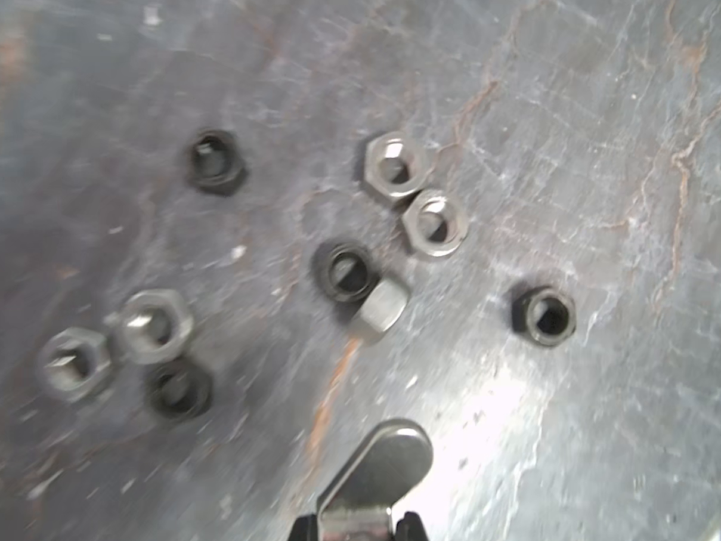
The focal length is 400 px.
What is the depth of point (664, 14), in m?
0.179
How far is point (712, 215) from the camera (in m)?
0.176
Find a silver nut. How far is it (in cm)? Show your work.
Location: (398, 169)
Opposite edges: (365, 181), (425, 151)
Apparent size = sqrt((425 - 365)^2 + (181 - 151)^2) = 67 px
Physical size ≈ 2.6 cm
Distance = focal length * physical size / apparent size = 400 * 2.6 / 67 = 15.5 cm
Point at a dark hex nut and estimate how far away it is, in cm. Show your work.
Location: (219, 171)
Opposite edges: (189, 162), (244, 162)
Apparent size = 244 - 189 = 55 px
Physical size ≈ 2.1 cm
Distance = focal length * physical size / apparent size = 400 * 2.1 / 55 = 15.3 cm
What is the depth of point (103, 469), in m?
0.150
